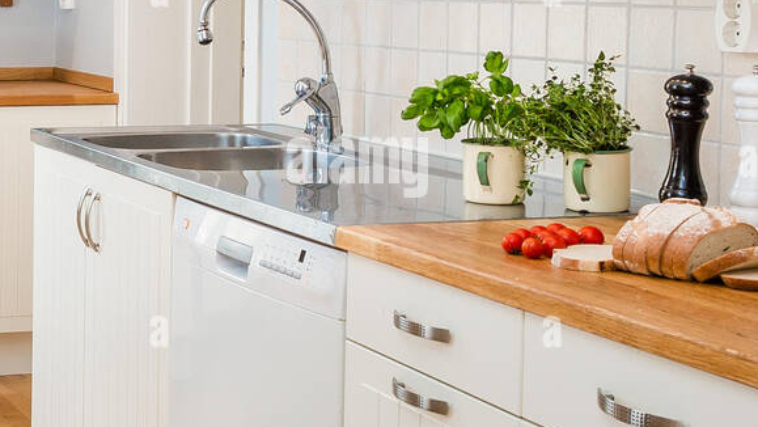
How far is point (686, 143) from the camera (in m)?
2.605
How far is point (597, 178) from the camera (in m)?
2.762
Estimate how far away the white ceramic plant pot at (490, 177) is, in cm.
289.3
